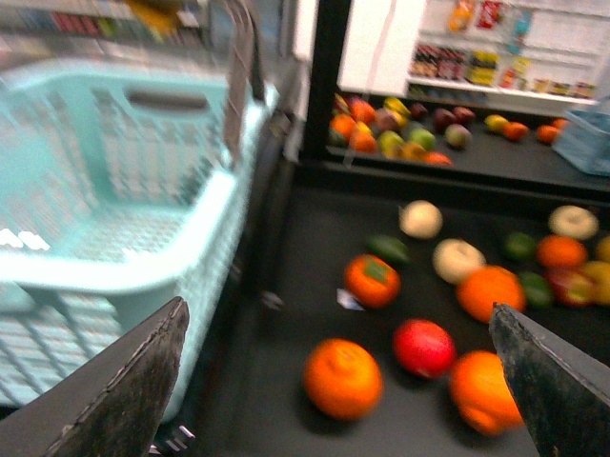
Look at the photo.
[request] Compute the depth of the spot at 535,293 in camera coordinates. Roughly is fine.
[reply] 691 mm
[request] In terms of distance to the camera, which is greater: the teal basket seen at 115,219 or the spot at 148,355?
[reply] the teal basket seen at 115,219
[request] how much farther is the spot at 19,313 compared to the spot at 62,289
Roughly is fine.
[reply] 39 mm
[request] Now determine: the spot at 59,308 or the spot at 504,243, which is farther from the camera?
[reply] the spot at 504,243
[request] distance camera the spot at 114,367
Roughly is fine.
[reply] 71 mm
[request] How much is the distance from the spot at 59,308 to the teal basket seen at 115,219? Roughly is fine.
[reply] 336 mm
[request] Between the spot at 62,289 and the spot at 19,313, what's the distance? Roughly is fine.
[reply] 67 mm
